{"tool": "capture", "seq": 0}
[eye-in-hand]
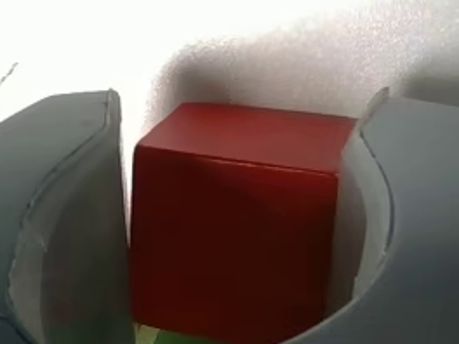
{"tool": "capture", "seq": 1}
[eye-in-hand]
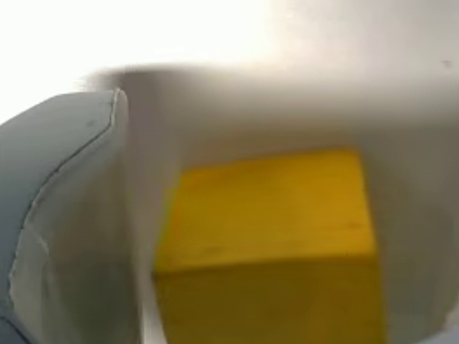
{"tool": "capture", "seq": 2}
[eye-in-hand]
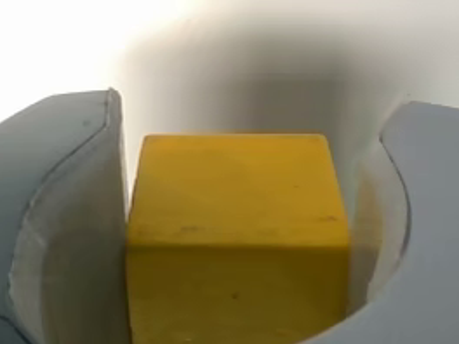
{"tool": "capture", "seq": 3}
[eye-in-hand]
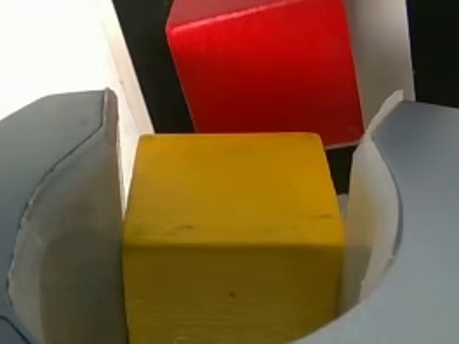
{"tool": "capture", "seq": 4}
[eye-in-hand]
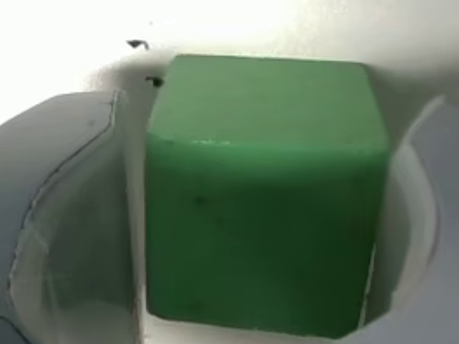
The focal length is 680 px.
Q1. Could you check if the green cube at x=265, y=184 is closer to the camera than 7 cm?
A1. no

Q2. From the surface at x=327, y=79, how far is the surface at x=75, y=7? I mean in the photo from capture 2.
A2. about 9.1 cm

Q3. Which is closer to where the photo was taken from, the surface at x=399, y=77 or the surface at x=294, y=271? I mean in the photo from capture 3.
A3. the surface at x=294, y=271

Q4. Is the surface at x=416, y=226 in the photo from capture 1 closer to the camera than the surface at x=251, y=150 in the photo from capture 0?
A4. no

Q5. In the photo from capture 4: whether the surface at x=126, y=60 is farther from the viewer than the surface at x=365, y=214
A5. yes

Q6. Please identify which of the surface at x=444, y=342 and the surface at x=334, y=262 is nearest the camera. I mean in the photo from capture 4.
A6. the surface at x=444, y=342

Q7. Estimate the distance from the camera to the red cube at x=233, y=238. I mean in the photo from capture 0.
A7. about 12.6 cm

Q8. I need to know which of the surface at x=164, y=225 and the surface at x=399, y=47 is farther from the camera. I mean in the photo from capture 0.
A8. the surface at x=399, y=47

